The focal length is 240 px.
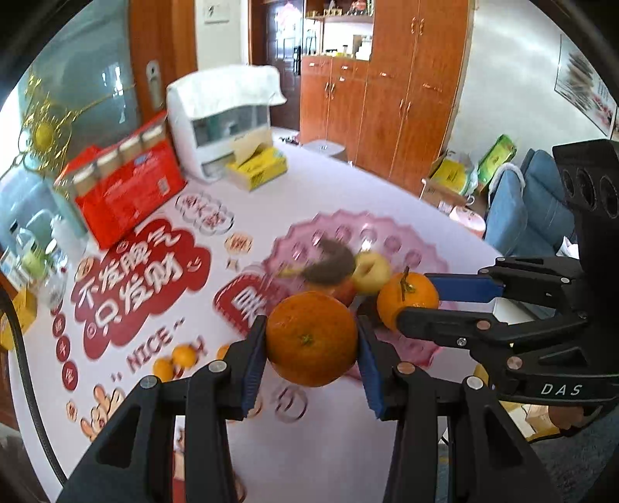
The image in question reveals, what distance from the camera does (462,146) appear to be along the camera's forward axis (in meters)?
1.49

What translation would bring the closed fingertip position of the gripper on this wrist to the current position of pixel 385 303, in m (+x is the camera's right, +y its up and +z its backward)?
(0.045, 0.011, 0.000)

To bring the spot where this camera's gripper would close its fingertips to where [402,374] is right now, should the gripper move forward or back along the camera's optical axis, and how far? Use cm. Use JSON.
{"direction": "back", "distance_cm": 5.9}

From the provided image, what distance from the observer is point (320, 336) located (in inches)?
3.69

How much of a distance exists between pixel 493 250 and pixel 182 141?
2.688ft

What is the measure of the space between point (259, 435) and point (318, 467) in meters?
0.08

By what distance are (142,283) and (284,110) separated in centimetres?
305.9

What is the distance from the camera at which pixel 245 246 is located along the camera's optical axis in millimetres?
430

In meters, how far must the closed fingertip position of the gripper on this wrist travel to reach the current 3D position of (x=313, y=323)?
0.04

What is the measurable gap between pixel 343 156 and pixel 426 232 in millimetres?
1206

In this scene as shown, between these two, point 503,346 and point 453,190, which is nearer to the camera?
point 503,346

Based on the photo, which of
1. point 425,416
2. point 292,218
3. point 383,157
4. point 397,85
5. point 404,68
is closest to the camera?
point 425,416

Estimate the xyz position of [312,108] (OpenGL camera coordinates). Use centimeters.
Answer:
(3.7, 144.9, -191.2)

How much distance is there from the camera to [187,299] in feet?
1.15

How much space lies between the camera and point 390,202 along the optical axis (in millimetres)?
535

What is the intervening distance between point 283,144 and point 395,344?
0.71 meters

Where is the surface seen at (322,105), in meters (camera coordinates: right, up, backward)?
(0.127, 1.421, -1.822)

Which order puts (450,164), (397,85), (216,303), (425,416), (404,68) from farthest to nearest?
(450,164) → (397,85) → (404,68) → (216,303) → (425,416)

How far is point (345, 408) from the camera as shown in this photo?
0.26 metres

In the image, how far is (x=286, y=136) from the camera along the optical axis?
257.0 cm

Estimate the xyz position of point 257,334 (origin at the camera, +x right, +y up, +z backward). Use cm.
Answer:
(-2.2, -3.1, -9.7)

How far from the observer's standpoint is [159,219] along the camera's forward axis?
1.580ft

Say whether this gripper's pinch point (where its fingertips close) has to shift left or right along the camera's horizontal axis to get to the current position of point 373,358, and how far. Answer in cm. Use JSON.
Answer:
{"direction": "right", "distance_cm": 2.5}

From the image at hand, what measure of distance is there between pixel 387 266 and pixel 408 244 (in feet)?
0.24

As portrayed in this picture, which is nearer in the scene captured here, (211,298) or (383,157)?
(211,298)

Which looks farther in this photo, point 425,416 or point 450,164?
point 450,164

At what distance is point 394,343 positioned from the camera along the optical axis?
0.29 metres
